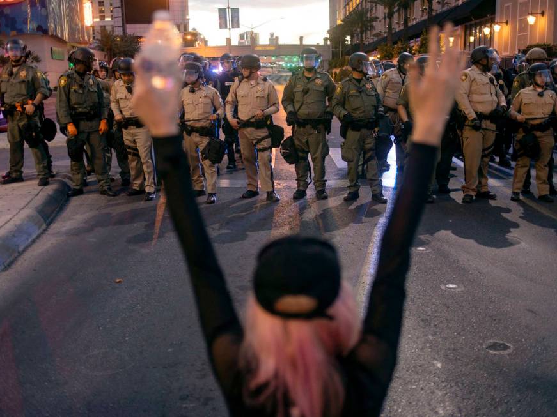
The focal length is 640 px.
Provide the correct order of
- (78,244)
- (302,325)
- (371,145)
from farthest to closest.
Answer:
(371,145)
(78,244)
(302,325)

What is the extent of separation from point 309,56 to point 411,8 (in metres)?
49.4

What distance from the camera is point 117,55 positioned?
6910 centimetres

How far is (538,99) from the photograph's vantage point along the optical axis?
8732 mm

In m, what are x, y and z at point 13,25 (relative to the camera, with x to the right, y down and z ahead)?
(-22.27, -15.35, 53.40)

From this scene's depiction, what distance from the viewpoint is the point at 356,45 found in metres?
79.2

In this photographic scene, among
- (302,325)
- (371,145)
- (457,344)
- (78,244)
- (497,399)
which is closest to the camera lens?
(302,325)

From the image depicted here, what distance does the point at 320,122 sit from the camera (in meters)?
9.32

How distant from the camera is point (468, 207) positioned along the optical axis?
340 inches

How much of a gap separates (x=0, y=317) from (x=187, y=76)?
4.98 m

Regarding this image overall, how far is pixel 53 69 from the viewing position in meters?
58.9

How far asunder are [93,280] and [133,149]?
4.14 meters

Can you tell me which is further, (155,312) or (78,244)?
(78,244)

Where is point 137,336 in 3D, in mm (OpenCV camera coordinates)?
(-1022, 930, 4604)

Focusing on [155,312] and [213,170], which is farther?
[213,170]

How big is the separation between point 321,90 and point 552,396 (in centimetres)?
637

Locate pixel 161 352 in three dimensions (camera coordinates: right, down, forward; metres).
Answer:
(-0.80, 0.98, 4.33)

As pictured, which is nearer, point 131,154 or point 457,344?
point 457,344

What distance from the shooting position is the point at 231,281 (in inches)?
228

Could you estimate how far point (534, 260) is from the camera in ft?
20.7

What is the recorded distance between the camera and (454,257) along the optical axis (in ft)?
20.9

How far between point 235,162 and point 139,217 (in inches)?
175

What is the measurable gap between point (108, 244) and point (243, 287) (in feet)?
7.05
